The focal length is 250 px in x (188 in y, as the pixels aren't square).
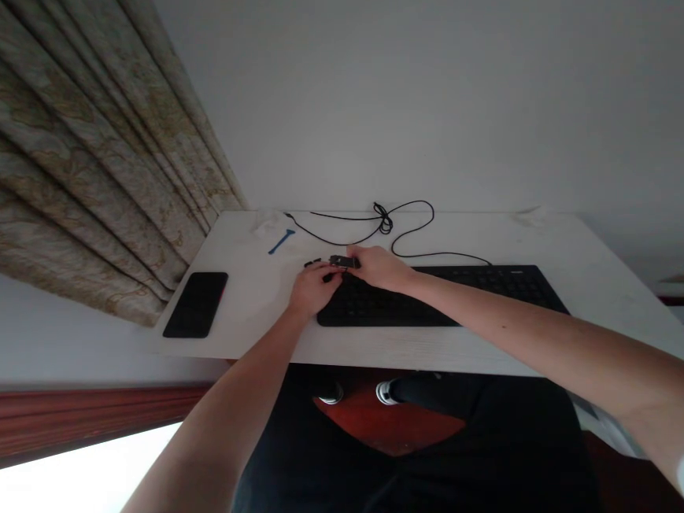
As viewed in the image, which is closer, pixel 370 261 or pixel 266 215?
pixel 370 261

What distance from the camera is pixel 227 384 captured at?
29.6 centimetres

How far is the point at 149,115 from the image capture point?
0.298 metres

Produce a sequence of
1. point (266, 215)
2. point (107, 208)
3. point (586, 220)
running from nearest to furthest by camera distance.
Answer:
point (107, 208) → point (266, 215) → point (586, 220)

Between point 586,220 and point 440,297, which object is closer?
point 440,297

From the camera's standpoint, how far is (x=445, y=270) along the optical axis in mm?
492

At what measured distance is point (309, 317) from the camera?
1.316ft

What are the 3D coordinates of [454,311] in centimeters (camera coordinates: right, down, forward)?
(13.4, 8.7, 31.7)

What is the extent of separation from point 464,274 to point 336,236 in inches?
10.82

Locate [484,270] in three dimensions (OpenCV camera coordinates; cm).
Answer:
(26.3, 3.3, 48.6)

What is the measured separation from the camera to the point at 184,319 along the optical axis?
0.429 meters

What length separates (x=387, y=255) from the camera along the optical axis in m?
0.382

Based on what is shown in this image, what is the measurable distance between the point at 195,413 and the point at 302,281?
0.810 ft

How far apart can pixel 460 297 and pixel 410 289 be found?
61 mm

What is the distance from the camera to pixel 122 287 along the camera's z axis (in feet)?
1.117

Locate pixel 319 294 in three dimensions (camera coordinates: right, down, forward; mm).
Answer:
(-39, 84, 413)

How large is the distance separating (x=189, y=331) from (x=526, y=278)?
61.5cm

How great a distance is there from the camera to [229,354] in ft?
1.341

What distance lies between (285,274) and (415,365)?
0.302m

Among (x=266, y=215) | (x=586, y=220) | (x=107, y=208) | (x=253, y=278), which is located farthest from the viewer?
(x=586, y=220)

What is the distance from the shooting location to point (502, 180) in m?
0.650

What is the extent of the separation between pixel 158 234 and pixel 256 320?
0.259 metres
